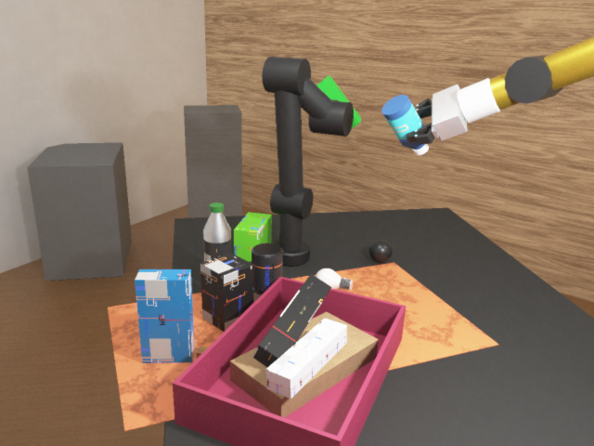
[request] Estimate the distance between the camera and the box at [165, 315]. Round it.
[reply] 91 centimetres
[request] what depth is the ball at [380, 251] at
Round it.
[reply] 133 centimetres
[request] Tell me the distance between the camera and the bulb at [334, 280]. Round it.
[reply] 118 centimetres
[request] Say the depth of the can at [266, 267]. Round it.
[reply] 110 centimetres
